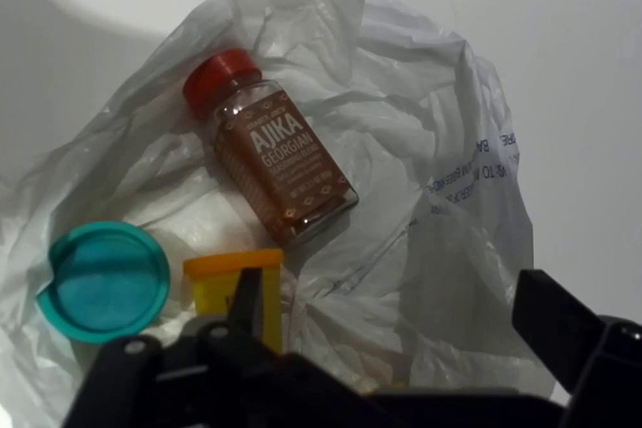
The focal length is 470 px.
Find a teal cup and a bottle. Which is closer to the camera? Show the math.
Teal cup: at (107, 281), depth ≈ 19.2 cm
Bottle: at (281, 159), depth ≈ 23.3 cm
Compare the depths: 19.2 < 23.3
Closer: teal cup
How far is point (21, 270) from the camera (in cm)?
18.0
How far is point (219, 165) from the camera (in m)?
0.259
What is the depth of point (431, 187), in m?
0.275
